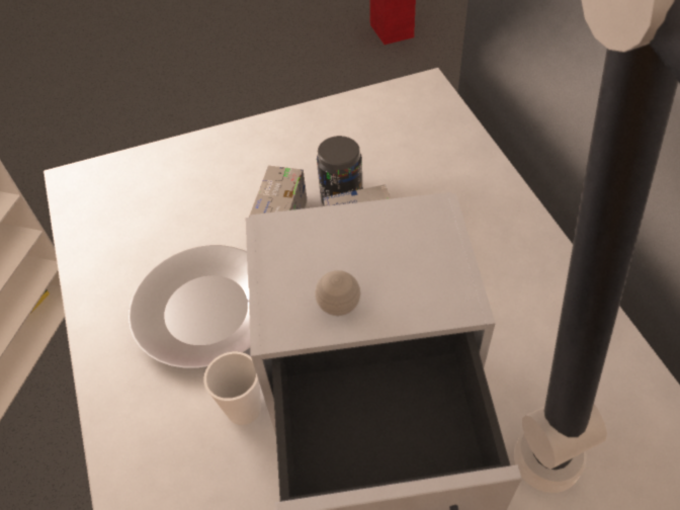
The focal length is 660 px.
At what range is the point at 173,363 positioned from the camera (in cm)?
95.8

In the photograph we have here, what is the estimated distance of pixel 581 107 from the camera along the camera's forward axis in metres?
1.046

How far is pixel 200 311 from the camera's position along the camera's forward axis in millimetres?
1034

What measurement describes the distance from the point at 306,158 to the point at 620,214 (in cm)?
78.8

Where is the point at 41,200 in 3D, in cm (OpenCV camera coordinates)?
(-109.9, -20.0, 252.0)

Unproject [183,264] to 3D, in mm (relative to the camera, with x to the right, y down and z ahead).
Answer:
(-250, 15, 1078)

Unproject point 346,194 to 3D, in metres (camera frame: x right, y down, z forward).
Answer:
(0.011, -0.098, 1.078)

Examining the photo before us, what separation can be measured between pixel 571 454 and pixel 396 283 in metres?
0.313

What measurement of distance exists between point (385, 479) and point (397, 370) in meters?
0.118

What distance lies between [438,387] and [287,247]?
0.216m

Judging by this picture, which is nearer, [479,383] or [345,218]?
[479,383]

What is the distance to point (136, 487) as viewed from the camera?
87.5 centimetres

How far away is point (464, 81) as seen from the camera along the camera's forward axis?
56.14 inches

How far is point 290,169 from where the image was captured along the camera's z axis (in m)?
1.111

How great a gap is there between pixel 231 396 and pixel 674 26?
2.403ft

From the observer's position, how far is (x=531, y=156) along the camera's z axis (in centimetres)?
124.7

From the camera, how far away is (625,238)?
53.7 centimetres

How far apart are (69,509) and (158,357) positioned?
1.100m

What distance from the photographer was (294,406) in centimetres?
69.0
